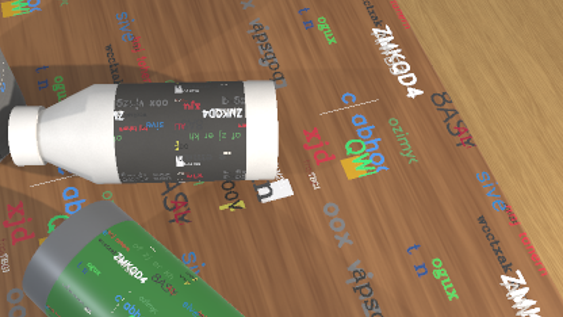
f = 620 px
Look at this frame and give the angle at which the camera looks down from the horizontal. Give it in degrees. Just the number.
61

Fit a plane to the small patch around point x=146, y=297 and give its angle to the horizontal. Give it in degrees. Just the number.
6

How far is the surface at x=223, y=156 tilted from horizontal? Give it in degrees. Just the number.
60

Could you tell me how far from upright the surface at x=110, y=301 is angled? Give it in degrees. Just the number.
73

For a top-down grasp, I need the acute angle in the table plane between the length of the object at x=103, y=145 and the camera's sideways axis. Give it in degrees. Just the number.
4

